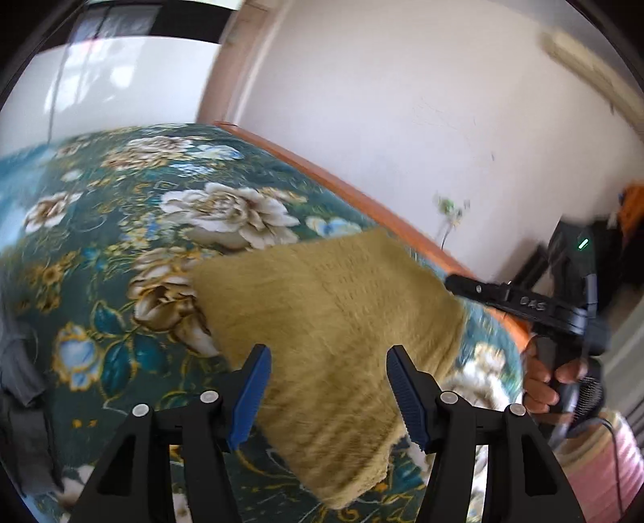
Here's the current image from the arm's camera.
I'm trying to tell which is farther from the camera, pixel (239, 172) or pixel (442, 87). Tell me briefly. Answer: Pixel (442, 87) is the more distant one.
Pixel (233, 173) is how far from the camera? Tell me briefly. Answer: I'd say 579mm.
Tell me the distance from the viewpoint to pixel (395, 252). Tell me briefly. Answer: Depth: 308mm.
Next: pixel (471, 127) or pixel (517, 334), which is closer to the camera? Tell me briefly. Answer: Pixel (517, 334), I think.
